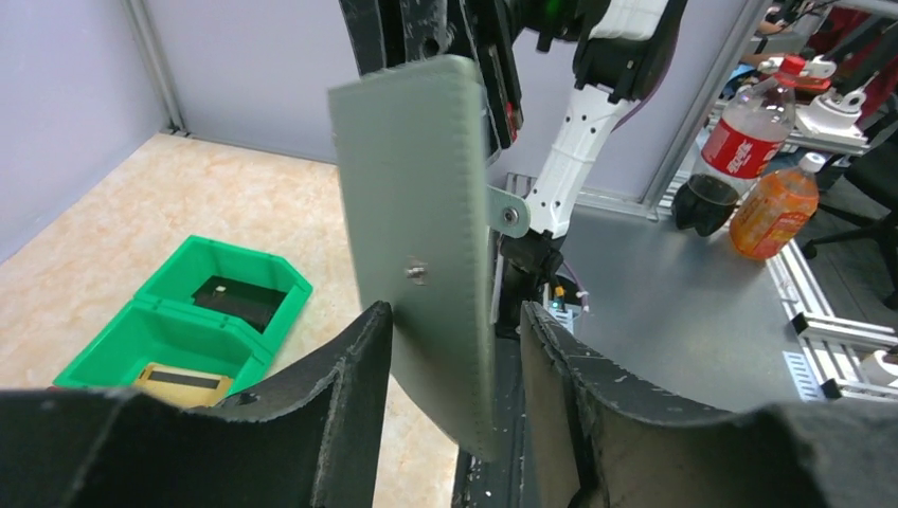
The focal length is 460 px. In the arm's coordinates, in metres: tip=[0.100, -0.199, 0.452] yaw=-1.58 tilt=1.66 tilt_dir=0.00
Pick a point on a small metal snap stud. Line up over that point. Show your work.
Small metal snap stud: at (416, 272)
Where the gripper would land: (456, 313)
Gap right in the picture ≈ -0.013 m
Gap up in the picture ≈ 0.001 m
Picture right, in the arm's axes = (cos(yaw), sin(yaw)) = (cos(-1.58), sin(-1.58)) = (-0.009, -1.000)
Picture up, in the arm's axes = (-sin(yaw), cos(yaw)) = (1.000, -0.009)
Move = gap right · picture right + gap up · picture up = -0.013 · (-0.009, -1.000) + 0.001 · (1.000, -0.009) = (0.001, 0.013) m
New position = tip + move = (0.100, -0.199) + (0.001, 0.013) = (0.101, -0.186) m
Distance to move = √(0.001² + 0.013²) = 0.013 m
Lined up before the move (within 0.02 m)? 0.013 < 0.02, so yes
